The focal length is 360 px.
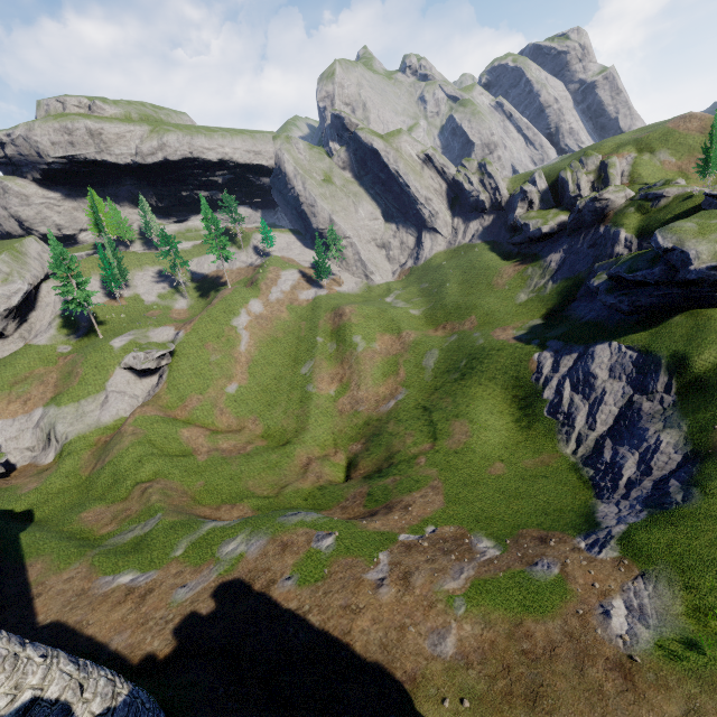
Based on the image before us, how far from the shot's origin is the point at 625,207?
158 feet

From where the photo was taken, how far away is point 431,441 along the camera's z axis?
37.8 metres

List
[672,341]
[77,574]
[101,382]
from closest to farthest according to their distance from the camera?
1. [77,574]
2. [672,341]
3. [101,382]

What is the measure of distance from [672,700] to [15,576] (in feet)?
128

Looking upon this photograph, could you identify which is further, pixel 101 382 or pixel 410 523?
pixel 101 382

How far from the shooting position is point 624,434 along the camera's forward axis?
95.2 feet

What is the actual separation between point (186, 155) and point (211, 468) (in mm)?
66299

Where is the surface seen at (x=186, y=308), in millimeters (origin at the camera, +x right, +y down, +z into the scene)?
(-33608, -9743, 70062)

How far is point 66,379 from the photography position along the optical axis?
169 ft

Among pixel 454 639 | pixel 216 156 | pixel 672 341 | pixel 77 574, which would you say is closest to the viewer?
pixel 454 639

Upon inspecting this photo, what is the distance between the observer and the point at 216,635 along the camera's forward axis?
19328 millimetres

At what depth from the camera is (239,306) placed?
63625 millimetres

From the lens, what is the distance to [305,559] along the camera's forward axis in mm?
23109

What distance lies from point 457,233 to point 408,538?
66.3 meters

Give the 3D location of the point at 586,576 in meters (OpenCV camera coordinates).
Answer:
(11.81, 11.29, 18.58)

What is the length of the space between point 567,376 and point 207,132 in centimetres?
8409

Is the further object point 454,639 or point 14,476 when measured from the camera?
point 14,476

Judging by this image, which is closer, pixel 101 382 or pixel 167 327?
pixel 101 382

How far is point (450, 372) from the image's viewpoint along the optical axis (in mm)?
47000

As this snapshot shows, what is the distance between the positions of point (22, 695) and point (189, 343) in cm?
5163

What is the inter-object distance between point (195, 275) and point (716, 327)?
264ft

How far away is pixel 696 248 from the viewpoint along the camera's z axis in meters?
29.7

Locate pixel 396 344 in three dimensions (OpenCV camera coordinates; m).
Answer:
(5.89, -2.20, 56.28)
